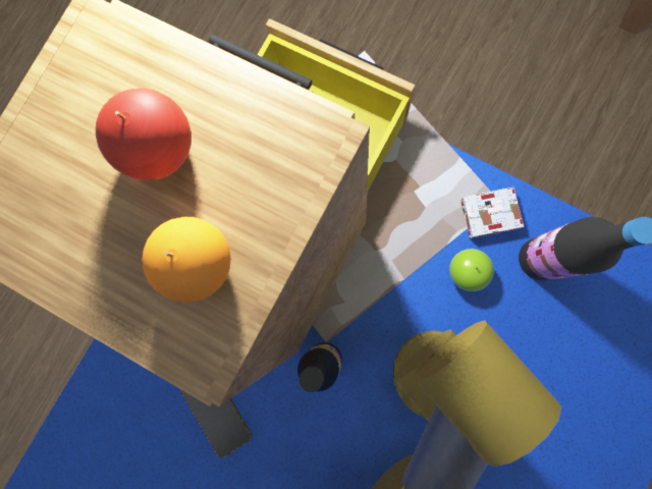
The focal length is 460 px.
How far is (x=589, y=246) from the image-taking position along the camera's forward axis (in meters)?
0.590

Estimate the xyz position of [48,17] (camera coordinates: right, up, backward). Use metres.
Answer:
(-1.083, 0.885, -1.808)

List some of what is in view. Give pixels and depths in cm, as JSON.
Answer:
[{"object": "phone", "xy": [220, 425], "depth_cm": 80.3}, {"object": "box", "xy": [491, 213], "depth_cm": 79.4}, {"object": "bottle", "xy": [582, 248], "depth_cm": 60.0}]

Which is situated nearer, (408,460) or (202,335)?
(202,335)

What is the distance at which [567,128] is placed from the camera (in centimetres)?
159.2

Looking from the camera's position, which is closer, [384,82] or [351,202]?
[351,202]

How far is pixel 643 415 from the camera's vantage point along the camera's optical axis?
29.94 inches

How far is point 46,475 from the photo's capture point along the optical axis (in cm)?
82.3

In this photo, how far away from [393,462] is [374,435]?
2.08 inches

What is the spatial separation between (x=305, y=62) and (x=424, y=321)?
1.607ft

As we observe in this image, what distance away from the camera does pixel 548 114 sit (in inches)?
63.13

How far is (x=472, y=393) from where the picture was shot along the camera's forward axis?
491mm

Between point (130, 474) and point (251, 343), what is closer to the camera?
point (251, 343)

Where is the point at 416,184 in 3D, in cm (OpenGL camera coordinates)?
(16.3, 10.8, -84.0)

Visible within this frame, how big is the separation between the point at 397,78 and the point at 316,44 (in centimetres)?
14.2

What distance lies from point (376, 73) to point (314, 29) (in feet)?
3.714

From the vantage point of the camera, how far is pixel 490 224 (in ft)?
2.596

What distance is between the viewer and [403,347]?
77.3 cm
